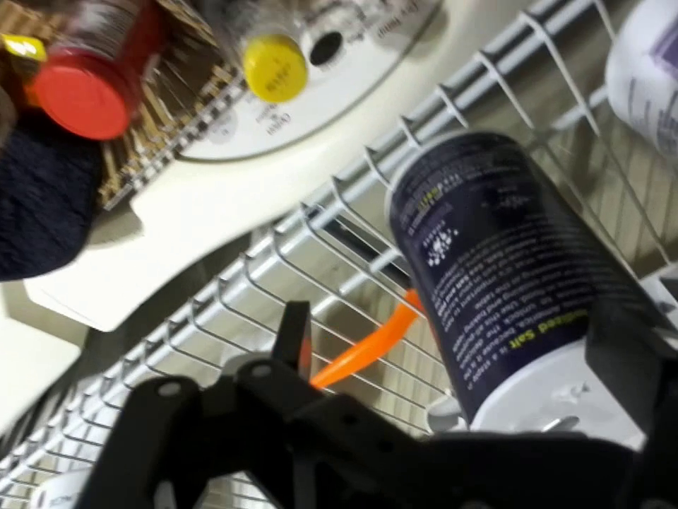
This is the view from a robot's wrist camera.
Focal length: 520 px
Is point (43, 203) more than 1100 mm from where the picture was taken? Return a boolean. false
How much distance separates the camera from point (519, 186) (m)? about 0.213 m
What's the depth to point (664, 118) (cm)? about 21.3 cm
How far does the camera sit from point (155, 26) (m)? about 0.446 m
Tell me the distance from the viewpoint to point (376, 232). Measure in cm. about 30.2 cm
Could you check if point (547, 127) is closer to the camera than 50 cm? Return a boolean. true
